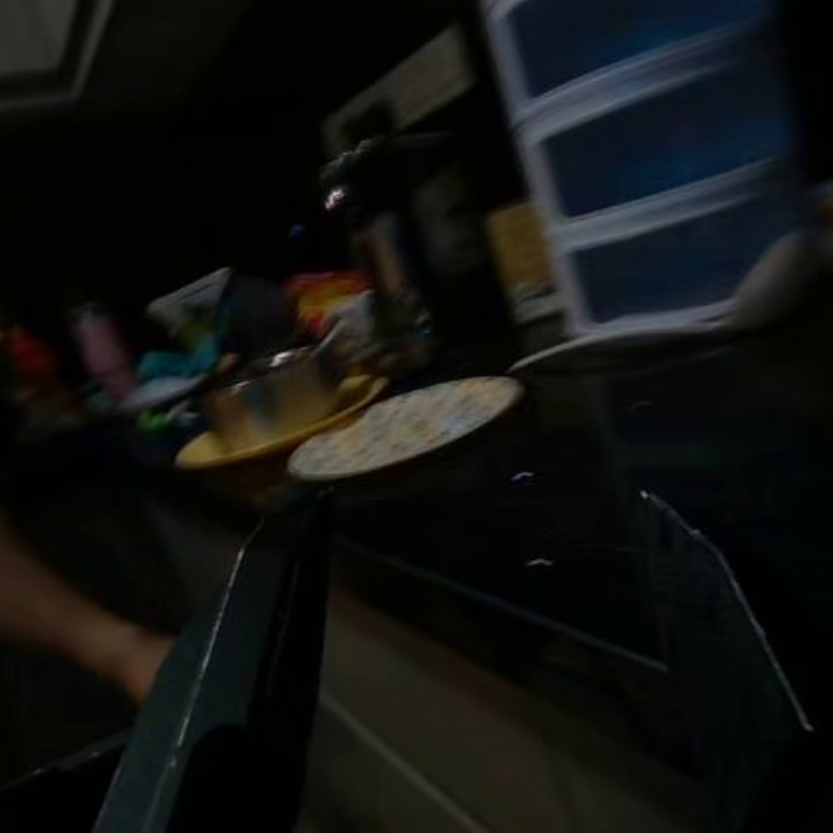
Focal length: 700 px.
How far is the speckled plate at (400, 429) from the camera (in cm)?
52.9
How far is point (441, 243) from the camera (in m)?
0.885
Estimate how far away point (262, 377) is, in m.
0.619
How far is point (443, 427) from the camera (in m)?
0.495
